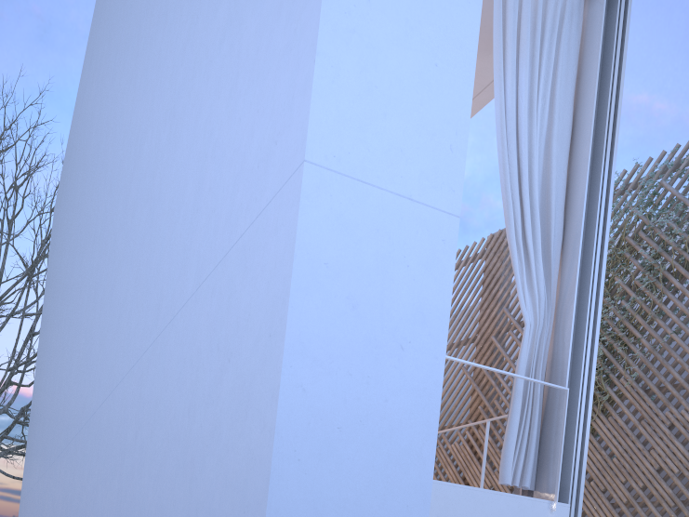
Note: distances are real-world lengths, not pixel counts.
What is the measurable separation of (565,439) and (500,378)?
3.15 m

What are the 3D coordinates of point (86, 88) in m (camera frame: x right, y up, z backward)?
(-1.54, 0.93, -5.38)

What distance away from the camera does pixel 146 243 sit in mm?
1882

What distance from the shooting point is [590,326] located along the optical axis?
3.52 meters

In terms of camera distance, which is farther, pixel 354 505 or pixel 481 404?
pixel 481 404

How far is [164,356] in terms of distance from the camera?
4.69ft

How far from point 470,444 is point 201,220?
18.7ft

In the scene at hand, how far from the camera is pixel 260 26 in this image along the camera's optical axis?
120 cm

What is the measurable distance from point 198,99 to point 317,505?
959mm

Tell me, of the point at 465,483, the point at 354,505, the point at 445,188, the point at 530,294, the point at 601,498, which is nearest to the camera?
the point at 354,505

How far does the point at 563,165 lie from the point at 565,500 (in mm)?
1516

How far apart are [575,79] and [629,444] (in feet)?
7.87

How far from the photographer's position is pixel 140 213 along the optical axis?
6.75ft

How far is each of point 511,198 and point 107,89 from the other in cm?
176

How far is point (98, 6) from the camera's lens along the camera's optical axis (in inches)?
212

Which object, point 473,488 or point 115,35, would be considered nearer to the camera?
point 473,488

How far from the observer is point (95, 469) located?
2.11 metres

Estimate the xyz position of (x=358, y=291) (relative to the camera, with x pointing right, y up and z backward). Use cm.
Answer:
(1, -3, -87)

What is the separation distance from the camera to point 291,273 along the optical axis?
2.76 feet

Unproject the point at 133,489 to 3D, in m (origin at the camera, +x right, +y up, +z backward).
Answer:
(-0.42, -0.43, -1.49)

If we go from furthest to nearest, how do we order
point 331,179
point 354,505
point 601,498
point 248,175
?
1. point 601,498
2. point 248,175
3. point 331,179
4. point 354,505

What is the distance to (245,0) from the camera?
1.33m
